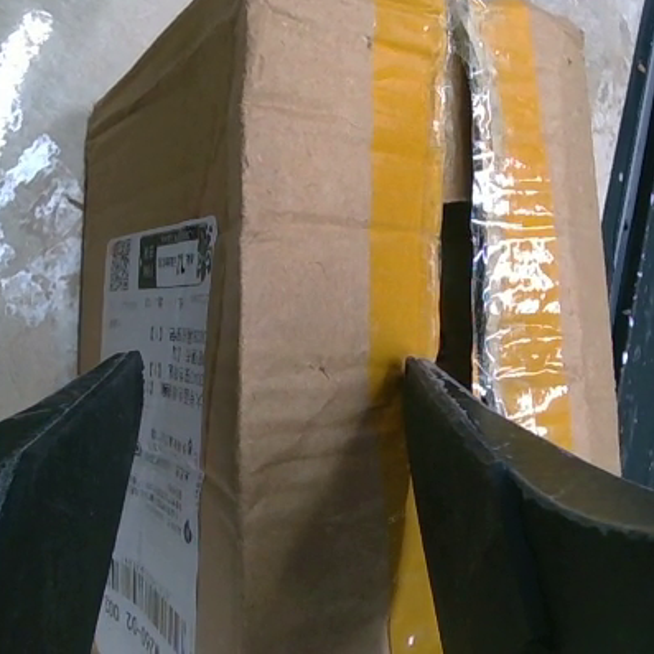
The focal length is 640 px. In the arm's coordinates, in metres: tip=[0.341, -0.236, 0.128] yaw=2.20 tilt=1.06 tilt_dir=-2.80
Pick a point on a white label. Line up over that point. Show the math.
White label: pixel (157, 287)
Where the gripper would land: (270, 369)
Offset right in the picture ≈ -0.020 m
Offset up in the picture ≈ 0.021 m
Picture right, in the arm's axes = (cos(yaw), sin(yaw)) = (cos(2.20), sin(2.20)) = (-0.589, 0.808)
Picture up, in the arm's axes = (-sin(yaw), cos(yaw)) = (-0.808, -0.589)
Move = offset right · picture right + offset up · picture up = -0.020 · (-0.589, 0.808) + 0.021 · (-0.808, -0.589) = (-0.005, -0.029) m
Target = tip + move = (0.341, -0.236) + (-0.005, -0.029) = (0.336, -0.265) m
Length of the move = √((-0.005)² + (-0.029)²) = 0.029 m
Already lined up (within 0.02 m)? 0.029 ≥ 0.02, so no
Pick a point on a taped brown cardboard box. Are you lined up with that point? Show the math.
Taped brown cardboard box: pixel (267, 163)
Where the gripper would land: (270, 369)
Offset right in the picture ≈ -0.012 m
Offset up in the picture ≈ 0.041 m
Picture right, in the arm's axes = (cos(yaw), sin(yaw)) = (cos(2.20), sin(2.20)) = (-0.589, 0.808)
Picture up, in the arm's axes = (-sin(yaw), cos(yaw)) = (-0.808, -0.589)
Move = offset right · picture right + offset up · picture up = -0.012 · (-0.589, 0.808) + 0.041 · (-0.808, -0.589) = (-0.026, -0.034) m
Target = tip + move = (0.341, -0.236) + (-0.026, -0.034) = (0.315, -0.270) m
Length of the move = √((-0.026)² + (-0.034)²) = 0.043 m
Lined up (within 0.02 m)? 0.043 ≥ 0.02, so no
